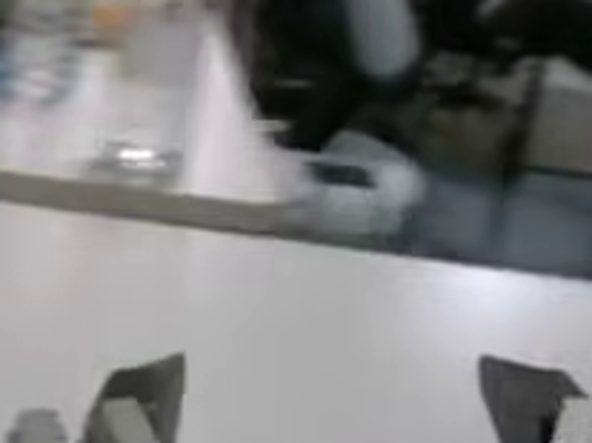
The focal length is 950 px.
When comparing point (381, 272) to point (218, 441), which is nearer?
point (218, 441)

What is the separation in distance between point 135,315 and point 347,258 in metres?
0.176

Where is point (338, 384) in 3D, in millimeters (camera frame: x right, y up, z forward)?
(22, -84, 499)

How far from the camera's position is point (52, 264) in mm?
552

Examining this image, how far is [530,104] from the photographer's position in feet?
10.873

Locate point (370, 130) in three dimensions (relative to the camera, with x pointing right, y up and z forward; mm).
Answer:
(293, 366, 3746)

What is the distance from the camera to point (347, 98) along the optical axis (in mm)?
2463

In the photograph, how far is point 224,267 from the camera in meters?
0.593

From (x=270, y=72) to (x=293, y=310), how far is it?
3.009m

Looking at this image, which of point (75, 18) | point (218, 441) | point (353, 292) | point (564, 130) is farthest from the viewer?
point (564, 130)

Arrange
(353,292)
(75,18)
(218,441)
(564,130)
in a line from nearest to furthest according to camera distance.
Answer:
(218,441), (353,292), (75,18), (564,130)

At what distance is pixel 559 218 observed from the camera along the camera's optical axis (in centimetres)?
325.8

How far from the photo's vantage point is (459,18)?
3.890 meters

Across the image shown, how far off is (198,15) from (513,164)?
2.863m

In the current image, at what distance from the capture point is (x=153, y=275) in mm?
565

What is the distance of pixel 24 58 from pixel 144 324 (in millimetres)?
389

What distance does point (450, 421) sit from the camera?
487 millimetres

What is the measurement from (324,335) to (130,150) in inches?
9.64

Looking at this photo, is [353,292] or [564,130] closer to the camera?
[353,292]

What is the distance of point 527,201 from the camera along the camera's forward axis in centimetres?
334.4

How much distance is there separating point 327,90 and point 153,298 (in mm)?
1975

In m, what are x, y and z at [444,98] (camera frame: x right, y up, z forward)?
(0.647, 0.540, 4.117)
